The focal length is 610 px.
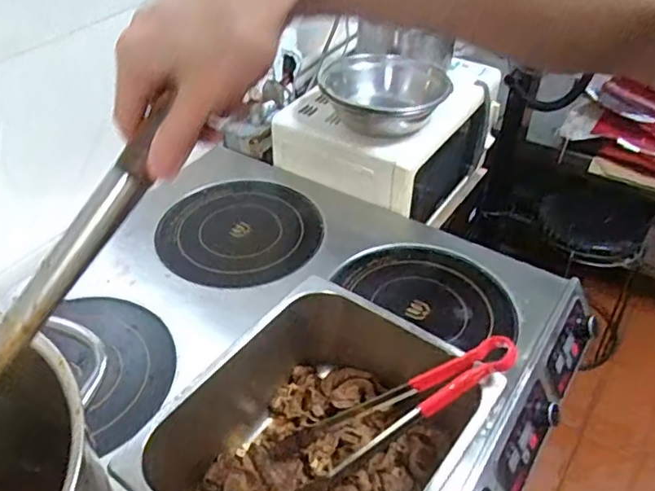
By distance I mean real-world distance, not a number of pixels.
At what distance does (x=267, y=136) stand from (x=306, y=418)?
25.78 inches

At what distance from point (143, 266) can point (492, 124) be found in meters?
0.828

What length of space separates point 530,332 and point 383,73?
552 mm

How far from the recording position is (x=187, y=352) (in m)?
0.819

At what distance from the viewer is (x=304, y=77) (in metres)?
1.342

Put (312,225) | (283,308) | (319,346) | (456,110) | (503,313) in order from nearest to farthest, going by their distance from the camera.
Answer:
1. (283,308)
2. (319,346)
3. (503,313)
4. (312,225)
5. (456,110)

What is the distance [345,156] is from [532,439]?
0.551 meters

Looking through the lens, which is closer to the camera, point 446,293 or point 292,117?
point 446,293

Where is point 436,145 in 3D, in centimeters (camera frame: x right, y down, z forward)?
(23.6, -21.8, 133.2)

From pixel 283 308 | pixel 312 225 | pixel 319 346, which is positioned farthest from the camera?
pixel 312 225

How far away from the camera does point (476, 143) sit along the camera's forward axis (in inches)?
52.95

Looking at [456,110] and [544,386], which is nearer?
[544,386]

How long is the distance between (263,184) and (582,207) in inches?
42.80

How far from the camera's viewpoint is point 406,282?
3.052 feet

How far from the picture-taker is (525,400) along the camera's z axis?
31.25 inches

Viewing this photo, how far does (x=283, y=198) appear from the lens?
3.597 ft

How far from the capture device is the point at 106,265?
0.960 metres

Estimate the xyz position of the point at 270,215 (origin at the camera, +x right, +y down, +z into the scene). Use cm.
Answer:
(-10.1, -5.2, 105.8)

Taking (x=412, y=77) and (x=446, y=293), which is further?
(x=412, y=77)

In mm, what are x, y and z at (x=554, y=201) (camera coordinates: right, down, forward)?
(663, -128, 1798)

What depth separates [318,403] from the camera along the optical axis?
741 mm

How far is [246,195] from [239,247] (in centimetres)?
13.1

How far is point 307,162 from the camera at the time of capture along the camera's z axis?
111.7cm
